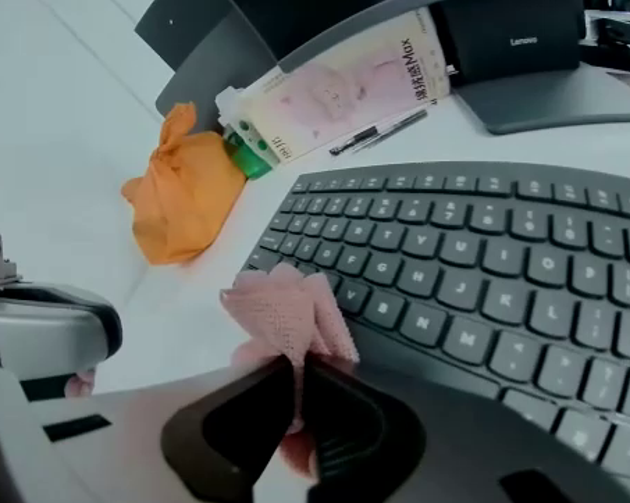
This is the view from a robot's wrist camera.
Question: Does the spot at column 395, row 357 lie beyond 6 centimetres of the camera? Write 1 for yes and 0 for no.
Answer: 1

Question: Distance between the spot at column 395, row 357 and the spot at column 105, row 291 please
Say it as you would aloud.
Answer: sixty-five centimetres

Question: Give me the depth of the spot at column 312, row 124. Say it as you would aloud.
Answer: twenty-seven centimetres

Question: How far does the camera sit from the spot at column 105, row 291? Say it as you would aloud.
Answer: thirty-nine centimetres

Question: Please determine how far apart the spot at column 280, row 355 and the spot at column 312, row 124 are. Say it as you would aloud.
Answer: twenty-nine centimetres

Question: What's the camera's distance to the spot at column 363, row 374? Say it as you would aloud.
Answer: eight centimetres

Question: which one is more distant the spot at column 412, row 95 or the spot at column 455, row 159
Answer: the spot at column 412, row 95

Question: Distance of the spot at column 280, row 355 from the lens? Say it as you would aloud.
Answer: ten centimetres

